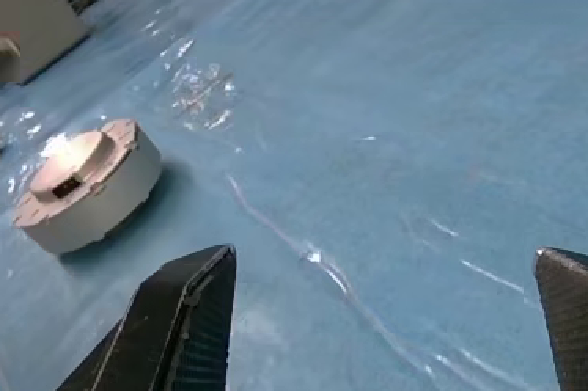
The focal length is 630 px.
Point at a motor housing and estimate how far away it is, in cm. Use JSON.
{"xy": [85, 184], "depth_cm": 32.6}
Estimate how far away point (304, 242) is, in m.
0.247
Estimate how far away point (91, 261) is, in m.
0.328
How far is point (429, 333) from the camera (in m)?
0.183
